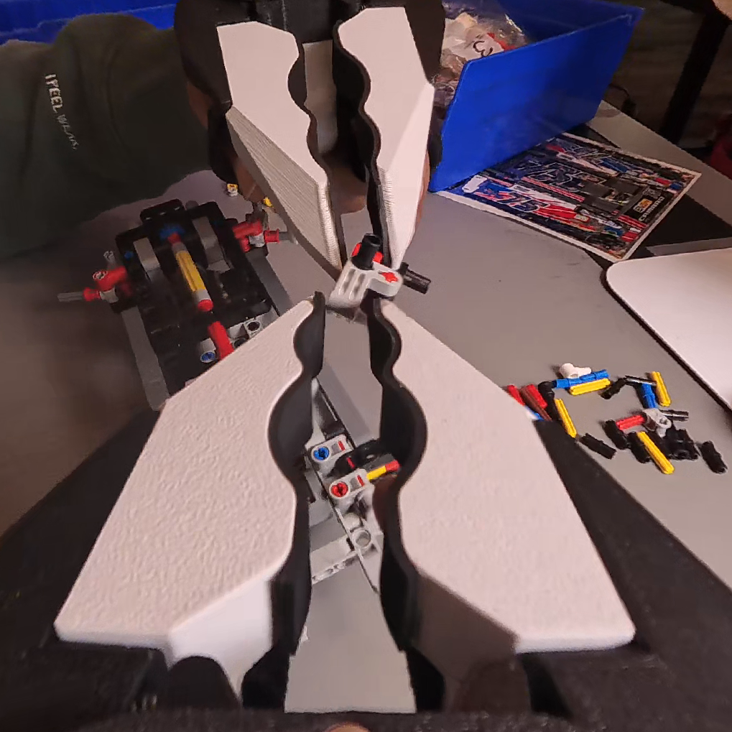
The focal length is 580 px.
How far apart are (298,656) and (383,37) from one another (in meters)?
0.21

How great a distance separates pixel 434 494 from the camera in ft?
0.27

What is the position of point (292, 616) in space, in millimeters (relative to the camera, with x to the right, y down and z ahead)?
(-10, 32, 75)

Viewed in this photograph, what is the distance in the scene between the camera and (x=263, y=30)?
0.19 m

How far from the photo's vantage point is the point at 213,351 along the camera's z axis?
249 mm

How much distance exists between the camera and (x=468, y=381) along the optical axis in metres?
0.10

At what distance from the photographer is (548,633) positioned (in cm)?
6.5

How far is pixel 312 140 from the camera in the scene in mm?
168

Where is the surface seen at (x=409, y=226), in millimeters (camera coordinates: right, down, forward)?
(12, -39, 162)

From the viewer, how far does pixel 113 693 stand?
0.06 meters

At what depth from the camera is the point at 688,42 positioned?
3.44 metres

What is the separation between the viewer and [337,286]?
14.9 cm

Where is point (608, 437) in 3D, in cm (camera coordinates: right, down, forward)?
(11.9, 3.5, 28.9)
